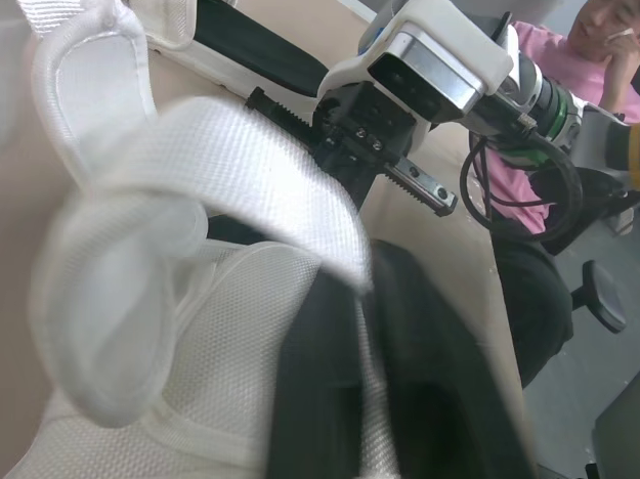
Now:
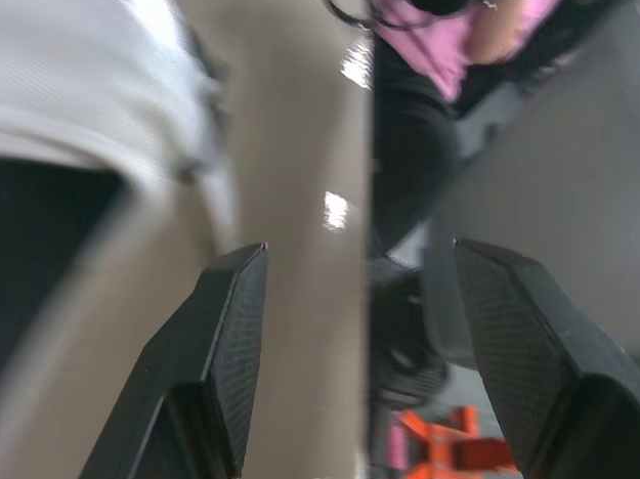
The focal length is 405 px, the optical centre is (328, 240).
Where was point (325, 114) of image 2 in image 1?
[471, 315]
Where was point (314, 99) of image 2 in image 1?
[459, 301]
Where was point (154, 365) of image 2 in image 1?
on the gripper
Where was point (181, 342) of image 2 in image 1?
on the gripper
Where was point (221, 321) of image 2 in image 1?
on the gripper
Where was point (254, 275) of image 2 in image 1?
on the gripper
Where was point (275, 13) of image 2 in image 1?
[409, 214]
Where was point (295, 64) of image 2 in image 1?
[435, 265]
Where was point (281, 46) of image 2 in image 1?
[420, 248]
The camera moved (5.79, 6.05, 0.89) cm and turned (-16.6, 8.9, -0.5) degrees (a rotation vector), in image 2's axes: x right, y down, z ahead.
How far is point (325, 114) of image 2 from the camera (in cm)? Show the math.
Same point in image 1: (471, 315)
Lens distortion: small
With the camera's turn undone = (471, 315) rotated by (16.6, -8.9, 0.5) degrees = (402, 197)
Shift in y = 197 - 114 = 83 px
Pixels from centre = 197 - 240 = -43 px
Depth = (focal length * move down - pixels from centre * move ahead) / shift = (405 * 6.05 - (-43) * 0.89) / 83 = (2450.25 - (-38.27)) / 83 = 2488.52 / 83 = 30.0 cm
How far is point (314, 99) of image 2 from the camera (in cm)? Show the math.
Same point in image 1: (459, 301)
Lens distortion: small
With the camera's turn undone = (459, 301) rotated by (16.6, -8.9, 0.5) degrees = (392, 183)
Shift in y = 183 - 99 = 84 px
Pixels from centre = 183 - 240 = -57 px
Depth = (focal length * move down - pixels from centre * move ahead) / shift = (405 * 6.05 - (-57) * 0.89) / 84 = (2450.25 - (-50.73)) / 84 = 2500.98 / 84 = 29.8 cm
